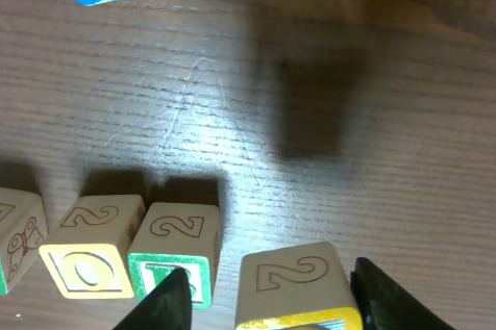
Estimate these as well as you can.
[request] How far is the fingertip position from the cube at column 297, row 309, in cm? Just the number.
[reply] 1.5
